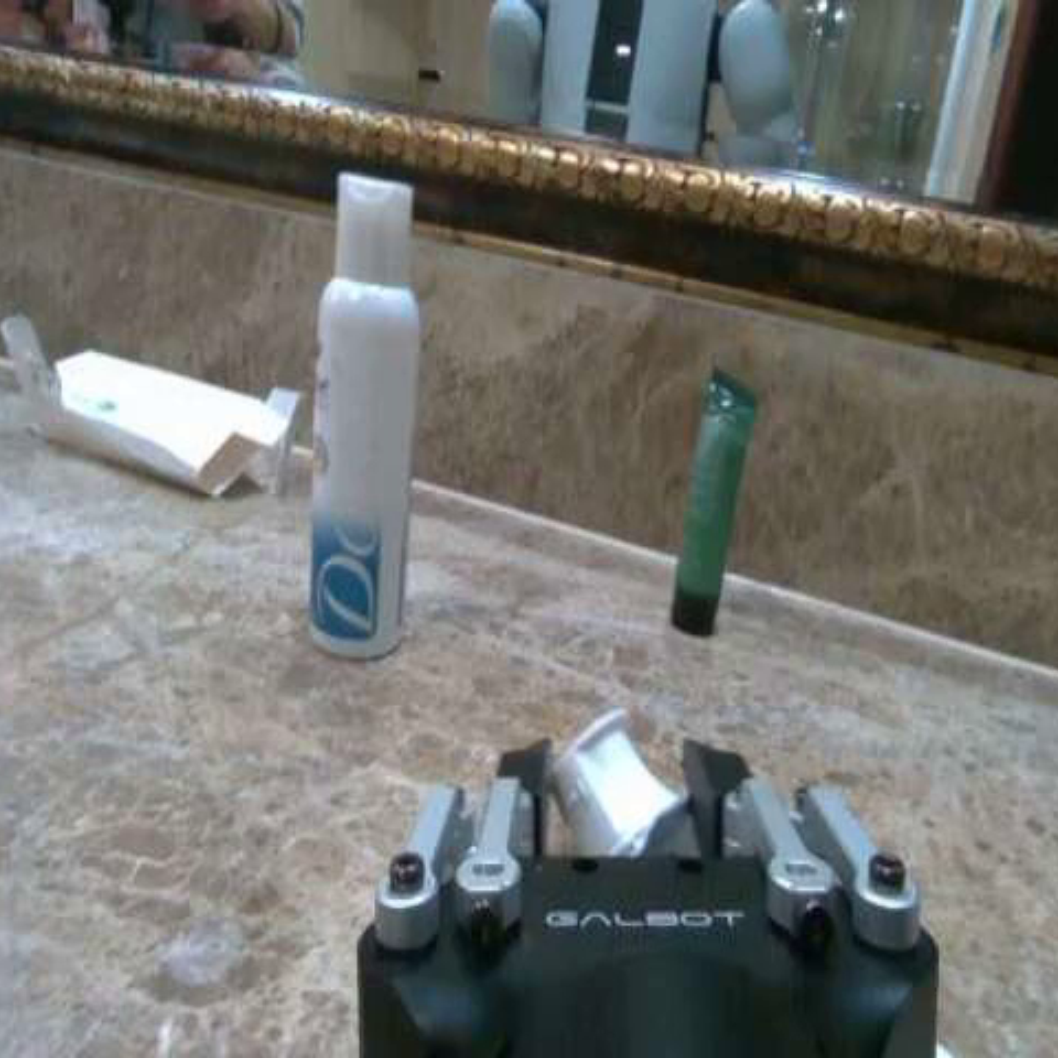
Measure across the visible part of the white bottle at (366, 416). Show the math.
True size: about 3.6 cm
Endpoints: (317, 414), (414, 419)
Apparent size = sqrt((414 - 317)^2 + (419 - 414)^2) = 97 px
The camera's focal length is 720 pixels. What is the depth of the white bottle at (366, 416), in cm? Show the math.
Distance from the camera = focal length * true size / apparent size = 720 * 3.6 / 97 = 26.7 cm
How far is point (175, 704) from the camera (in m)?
0.247
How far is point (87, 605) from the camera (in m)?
0.290
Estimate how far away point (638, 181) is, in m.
0.417
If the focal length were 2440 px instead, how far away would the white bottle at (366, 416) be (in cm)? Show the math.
Distance from the camera = focal length * true size / apparent size = 2440 * 3.6 / 97 = 90.6 cm
